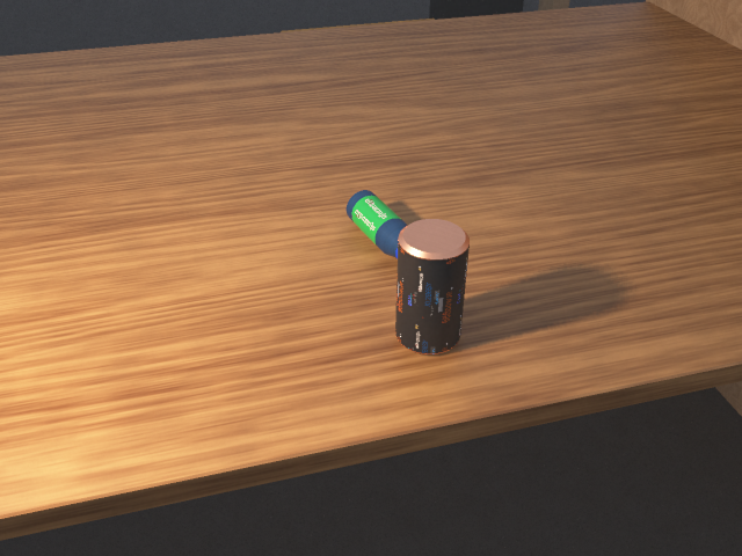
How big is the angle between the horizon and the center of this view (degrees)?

Approx. 37°.

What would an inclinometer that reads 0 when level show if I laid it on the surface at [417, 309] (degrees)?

Approx. 90°.

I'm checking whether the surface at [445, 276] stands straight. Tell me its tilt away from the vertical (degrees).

Approx. 0°.

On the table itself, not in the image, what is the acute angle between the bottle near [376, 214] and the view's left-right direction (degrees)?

Approx. 62°.

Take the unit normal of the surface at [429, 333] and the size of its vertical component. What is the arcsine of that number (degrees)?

Approx. 0°.

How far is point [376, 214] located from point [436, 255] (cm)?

Approx. 22 cm.

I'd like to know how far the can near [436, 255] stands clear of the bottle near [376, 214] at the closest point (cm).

Approx. 7 cm.

